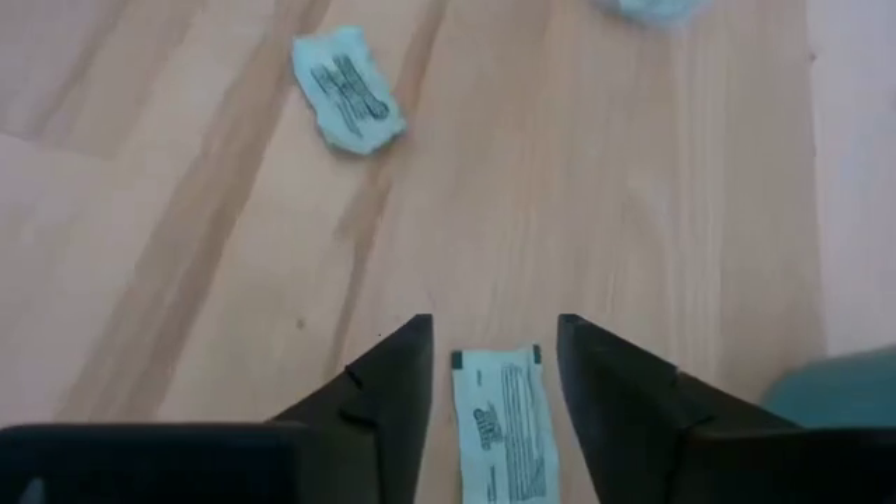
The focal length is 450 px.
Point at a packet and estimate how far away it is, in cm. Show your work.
Pixel: (503, 422)
Edges: (457, 431), (551, 423)
Size in the image = √((551 - 457)² + (431 - 423)²) = 94 px
Physical size ≈ 3.2 cm
Distance = focal length × physical size / size in the image = 450 × 3.2 / 94 = 15.3 cm
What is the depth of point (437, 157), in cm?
18.0
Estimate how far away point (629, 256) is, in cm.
18.1
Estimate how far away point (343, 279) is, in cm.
15.9
